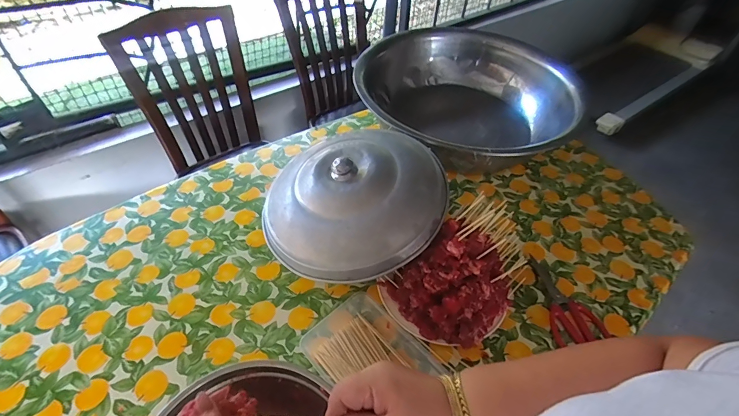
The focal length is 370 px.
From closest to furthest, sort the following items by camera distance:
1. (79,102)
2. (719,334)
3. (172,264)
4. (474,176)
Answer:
(172,264)
(474,176)
(79,102)
(719,334)

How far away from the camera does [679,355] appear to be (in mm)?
352

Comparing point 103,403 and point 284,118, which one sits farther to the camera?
point 284,118

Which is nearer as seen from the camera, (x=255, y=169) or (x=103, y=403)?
(x=103, y=403)

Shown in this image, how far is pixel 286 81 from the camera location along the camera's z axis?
162.0cm

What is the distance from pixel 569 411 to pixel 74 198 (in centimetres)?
163.9

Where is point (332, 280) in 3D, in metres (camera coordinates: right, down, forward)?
(-0.065, 0.126, 0.651)

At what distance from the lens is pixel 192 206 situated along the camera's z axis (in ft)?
2.844

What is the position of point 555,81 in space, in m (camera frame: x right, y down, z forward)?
(0.538, -0.366, 1.091)

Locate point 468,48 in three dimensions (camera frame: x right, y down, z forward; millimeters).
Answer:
(316, -510, 1198)

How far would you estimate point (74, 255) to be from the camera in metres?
0.760

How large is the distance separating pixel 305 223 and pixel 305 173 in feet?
0.360

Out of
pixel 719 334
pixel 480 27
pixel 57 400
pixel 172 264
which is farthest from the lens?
pixel 480 27

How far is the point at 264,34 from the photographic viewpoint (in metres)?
1.570

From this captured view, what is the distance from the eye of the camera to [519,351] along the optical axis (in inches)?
27.31

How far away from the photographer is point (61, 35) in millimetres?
1166

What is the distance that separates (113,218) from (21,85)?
2.484ft

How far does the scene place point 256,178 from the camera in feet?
3.086

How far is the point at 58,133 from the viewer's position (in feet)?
4.015

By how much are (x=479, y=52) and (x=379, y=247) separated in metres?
0.830

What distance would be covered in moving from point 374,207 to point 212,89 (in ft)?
3.301

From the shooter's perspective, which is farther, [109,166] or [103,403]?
[109,166]

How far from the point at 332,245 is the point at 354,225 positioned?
50mm
